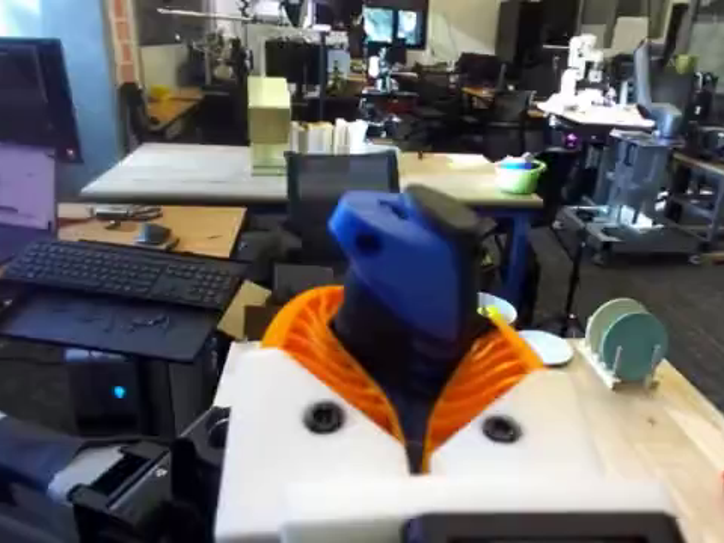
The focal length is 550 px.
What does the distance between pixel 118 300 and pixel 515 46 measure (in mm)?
5357

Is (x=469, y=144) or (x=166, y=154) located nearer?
(x=166, y=154)

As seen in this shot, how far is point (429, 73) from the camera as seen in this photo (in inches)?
204.17

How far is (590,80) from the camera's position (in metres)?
4.101

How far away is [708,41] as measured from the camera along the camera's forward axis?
4.238 meters

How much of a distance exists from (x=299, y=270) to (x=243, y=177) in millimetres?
1115

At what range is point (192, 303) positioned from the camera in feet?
3.423

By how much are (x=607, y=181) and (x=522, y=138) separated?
84.9 centimetres

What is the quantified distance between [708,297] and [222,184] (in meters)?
2.563

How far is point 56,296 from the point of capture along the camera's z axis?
1.080m

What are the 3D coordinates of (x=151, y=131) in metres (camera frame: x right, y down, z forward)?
(-1.199, -0.802, 3.258)

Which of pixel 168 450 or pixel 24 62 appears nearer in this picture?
pixel 168 450

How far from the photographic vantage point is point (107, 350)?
38.62 inches

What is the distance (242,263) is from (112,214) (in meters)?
0.864

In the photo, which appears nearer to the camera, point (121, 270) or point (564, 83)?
point (121, 270)

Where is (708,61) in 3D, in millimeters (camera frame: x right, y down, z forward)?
(2809, -1712, 4251)

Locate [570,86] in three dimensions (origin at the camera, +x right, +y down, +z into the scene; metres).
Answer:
(1.617, -1.432, 4.141)

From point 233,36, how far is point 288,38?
0.429 metres

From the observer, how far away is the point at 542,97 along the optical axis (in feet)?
15.778

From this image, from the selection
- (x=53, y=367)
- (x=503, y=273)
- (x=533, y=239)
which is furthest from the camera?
(x=533, y=239)

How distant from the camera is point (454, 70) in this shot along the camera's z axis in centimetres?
541.8

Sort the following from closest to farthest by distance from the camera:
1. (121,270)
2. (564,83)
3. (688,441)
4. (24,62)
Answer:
(688,441), (121,270), (24,62), (564,83)

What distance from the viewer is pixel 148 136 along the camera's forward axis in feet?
9.773
